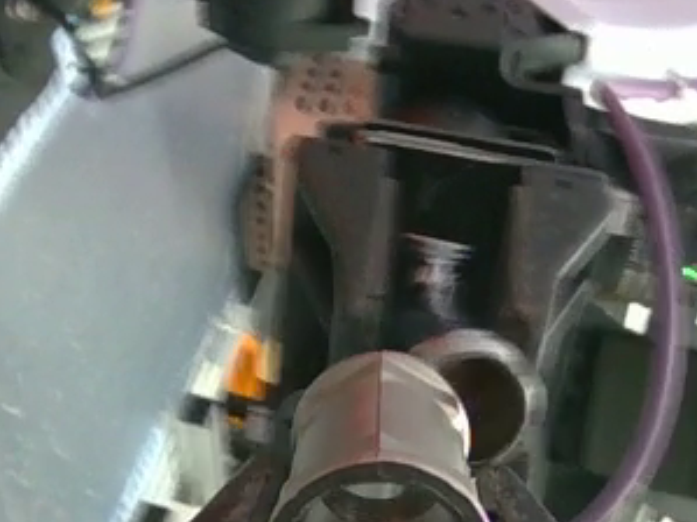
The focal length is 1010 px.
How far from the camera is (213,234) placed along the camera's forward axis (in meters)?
0.88

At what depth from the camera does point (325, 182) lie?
213 mm

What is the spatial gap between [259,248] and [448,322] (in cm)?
83.3

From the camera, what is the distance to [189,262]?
834mm

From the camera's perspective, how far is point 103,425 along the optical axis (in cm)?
70.8

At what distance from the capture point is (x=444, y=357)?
0.524ft

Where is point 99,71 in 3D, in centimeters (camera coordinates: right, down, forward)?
(-14.1, -10.6, 59.0)

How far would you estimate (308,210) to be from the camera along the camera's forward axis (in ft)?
0.71

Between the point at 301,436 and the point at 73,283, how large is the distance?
51.4 centimetres

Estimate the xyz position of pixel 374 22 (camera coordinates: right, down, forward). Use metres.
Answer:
(0.013, -0.112, 0.492)

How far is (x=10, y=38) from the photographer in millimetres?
487

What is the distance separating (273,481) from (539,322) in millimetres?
64

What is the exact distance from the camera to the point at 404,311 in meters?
0.18

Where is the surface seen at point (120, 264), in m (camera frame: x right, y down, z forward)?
(-0.153, 0.004, 0.685)

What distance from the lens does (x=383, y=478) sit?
0.11 metres
